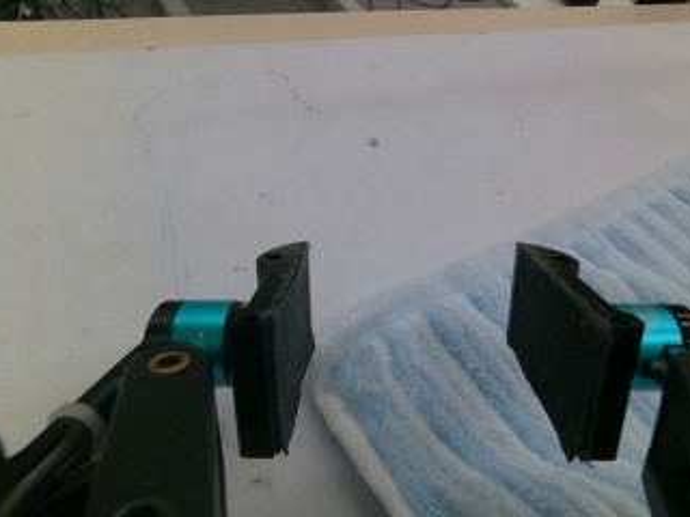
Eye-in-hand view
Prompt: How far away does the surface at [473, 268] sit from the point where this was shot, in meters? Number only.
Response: 0.165

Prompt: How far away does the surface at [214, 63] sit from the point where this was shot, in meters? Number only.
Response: 0.232

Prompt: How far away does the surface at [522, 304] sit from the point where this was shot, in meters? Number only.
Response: 0.100

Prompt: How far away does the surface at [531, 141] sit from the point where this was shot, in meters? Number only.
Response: 0.222

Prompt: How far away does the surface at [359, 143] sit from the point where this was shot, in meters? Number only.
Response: 0.204

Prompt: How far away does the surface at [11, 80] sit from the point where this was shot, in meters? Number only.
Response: 0.203

